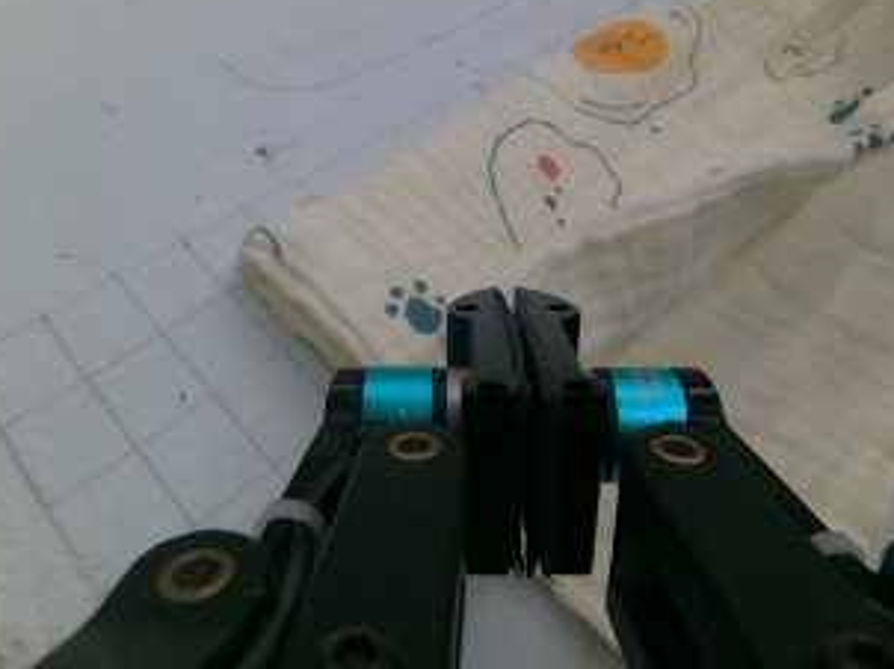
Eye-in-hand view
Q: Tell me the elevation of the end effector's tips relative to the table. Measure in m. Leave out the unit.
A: 0.041
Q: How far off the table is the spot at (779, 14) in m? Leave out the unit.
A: 0.016
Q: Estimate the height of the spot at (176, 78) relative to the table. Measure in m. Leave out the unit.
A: 0.000
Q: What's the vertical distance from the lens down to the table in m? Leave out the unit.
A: 0.133
